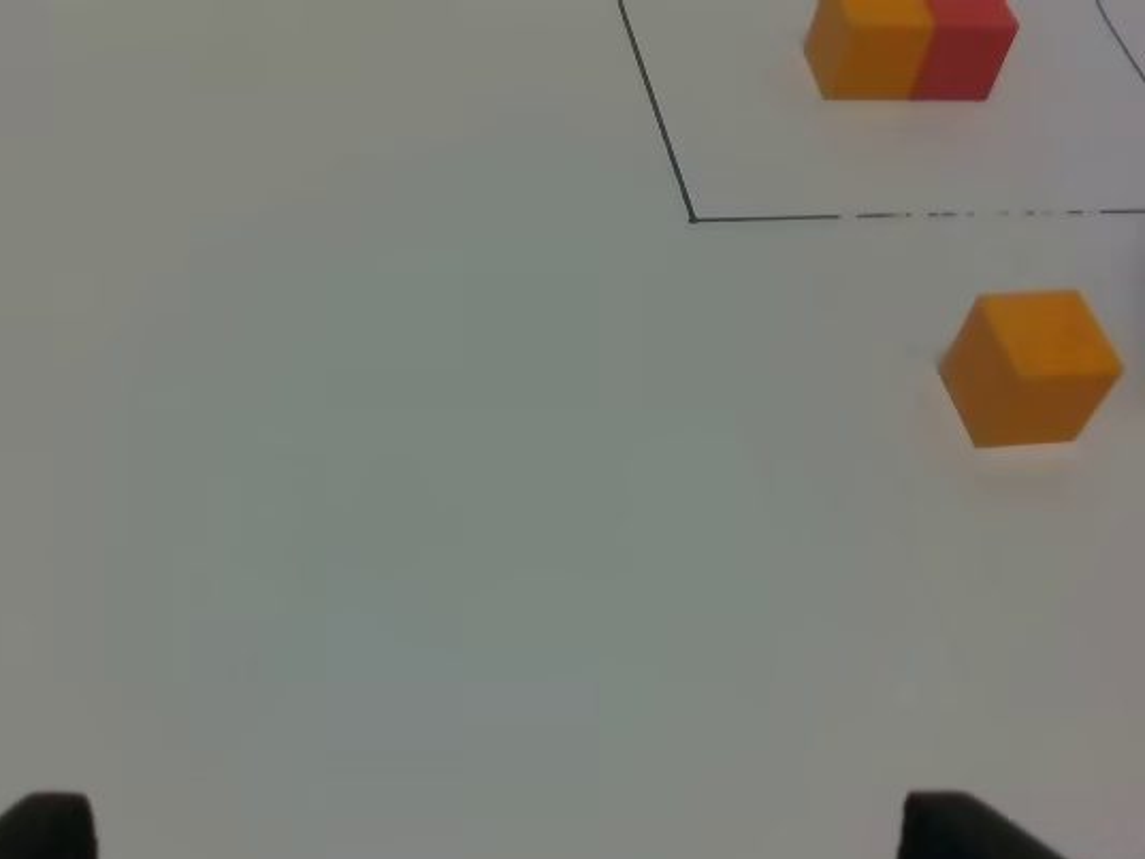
[request] The direction from the red cube seen at (x=981, y=41) to the orange cube seen at (x=1028, y=371) in the image: down or up?
[reply] down
[request] Is the width of the orange cube seen at (x=1028, y=371) too great for fingers that open to 9.6 centimeters? Return a boolean.
[reply] false
